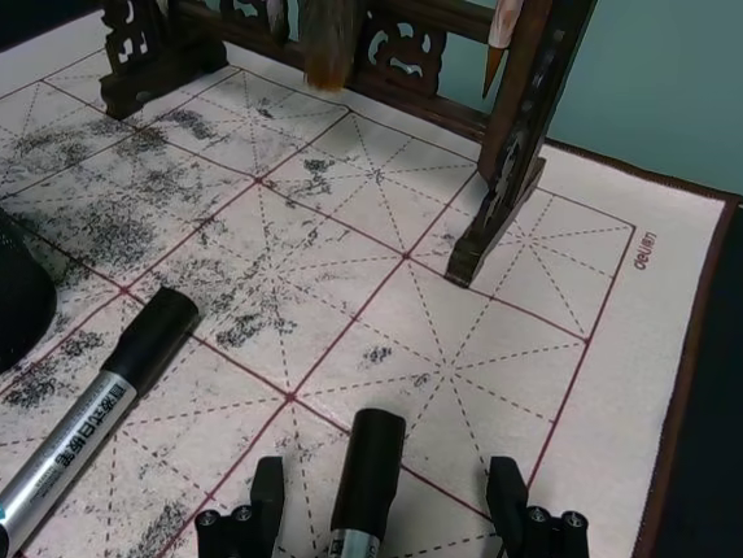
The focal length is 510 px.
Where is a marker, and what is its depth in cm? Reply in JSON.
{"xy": [160, 330], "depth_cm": 21.4}
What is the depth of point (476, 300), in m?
0.25
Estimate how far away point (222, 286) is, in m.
0.25
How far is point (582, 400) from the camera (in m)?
0.22
